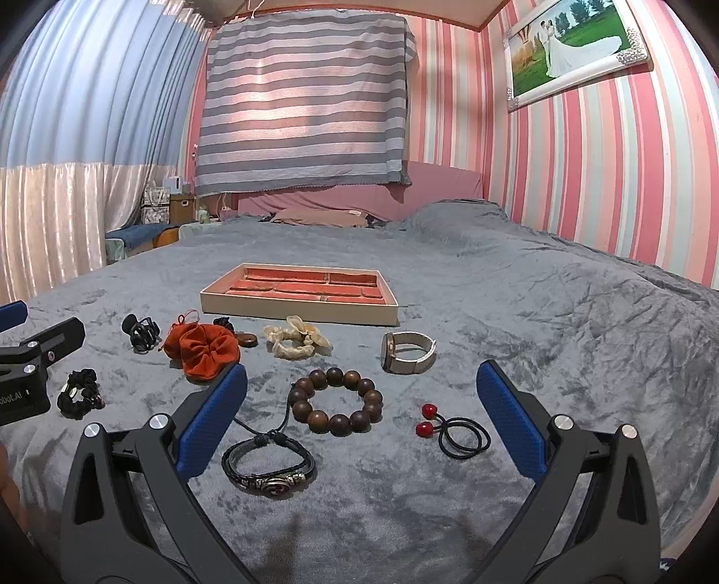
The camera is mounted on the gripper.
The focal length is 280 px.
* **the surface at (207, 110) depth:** 1.78m.
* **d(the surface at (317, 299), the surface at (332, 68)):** 2.14m.
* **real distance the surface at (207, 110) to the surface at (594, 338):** 2.75m.
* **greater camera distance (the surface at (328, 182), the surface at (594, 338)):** The surface at (328, 182).
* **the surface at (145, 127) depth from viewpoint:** 1.46m.
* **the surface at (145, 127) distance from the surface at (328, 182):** 1.66m.
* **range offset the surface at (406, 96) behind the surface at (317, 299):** 1.25m.
